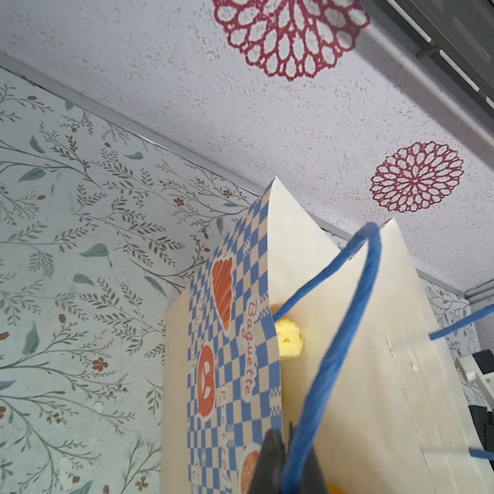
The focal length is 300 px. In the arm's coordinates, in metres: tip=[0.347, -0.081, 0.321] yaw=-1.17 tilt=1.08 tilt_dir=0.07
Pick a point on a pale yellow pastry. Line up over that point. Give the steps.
Pale yellow pastry: pixel (295, 342)
Going straight down, the gripper lands at: (134, 458)
Error right in the picture ≈ 0.127 m
Error up in the picture ≈ 0.103 m
Picture right, in the arm's axes = (cos(yaw), sin(yaw)) = (cos(-1.17), sin(-1.17)) = (0.390, -0.921)
Picture up, in the arm's axes = (-sin(yaw), cos(yaw)) = (0.921, 0.390)
Move = error right × picture right + error up × picture up = 0.127 × (0.390, -0.921) + 0.103 × (0.921, 0.390) = (0.144, -0.077) m
New position = tip + move = (0.347, -0.081) + (0.144, -0.077) = (0.491, -0.158) m
Length of the move = √(0.144² + (-0.077)²) = 0.163 m
Lined up to begin with (within 0.02 m)? 0.163 ≥ 0.02, so no
